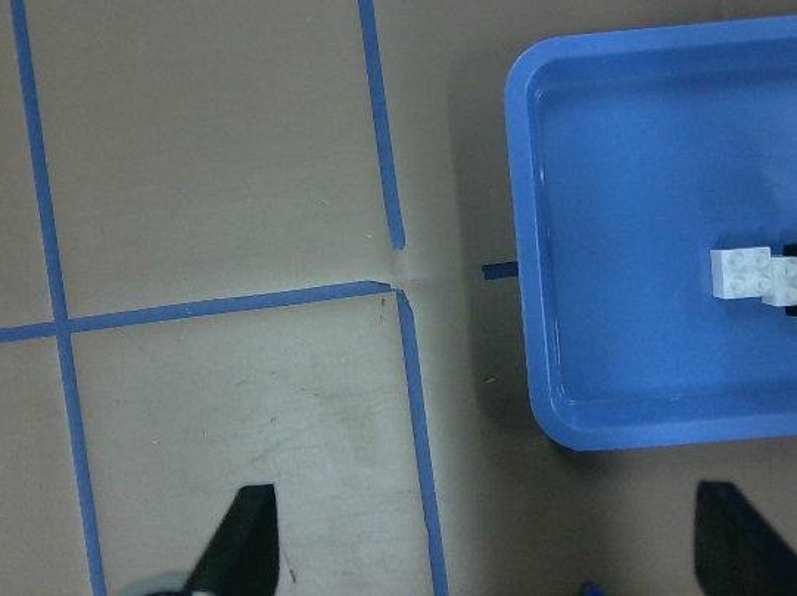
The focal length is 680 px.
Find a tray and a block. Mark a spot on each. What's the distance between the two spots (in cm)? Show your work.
Tray: pixel (666, 146), depth: about 46.1 cm
Block: pixel (738, 268), depth: about 44.3 cm
Offset in the image plane: about 9.2 cm
Depth offset = 46.1 - 44.3 = 1.8 cm
Straight-line distance = sqrt(offset in the image plane^2 + depth offset^2) = sqrt(9.2^2 + 1.8^2) = 9.4 cm
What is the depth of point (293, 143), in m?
0.468
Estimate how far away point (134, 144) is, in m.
0.470
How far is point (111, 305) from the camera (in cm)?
47.4
